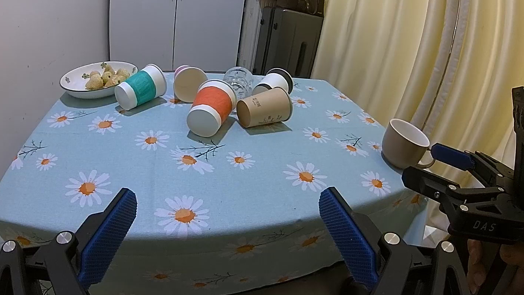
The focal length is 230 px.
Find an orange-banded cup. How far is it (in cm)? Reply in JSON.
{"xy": [214, 101], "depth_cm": 37.3}
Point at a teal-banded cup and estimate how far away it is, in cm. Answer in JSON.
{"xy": [146, 85], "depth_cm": 42.3}
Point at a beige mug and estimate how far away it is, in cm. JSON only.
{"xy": [404, 145], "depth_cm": 32.6}
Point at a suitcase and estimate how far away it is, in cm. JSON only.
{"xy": [288, 35], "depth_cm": 125.6}
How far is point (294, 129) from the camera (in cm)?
44.0
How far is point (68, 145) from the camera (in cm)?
30.8
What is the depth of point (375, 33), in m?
0.977
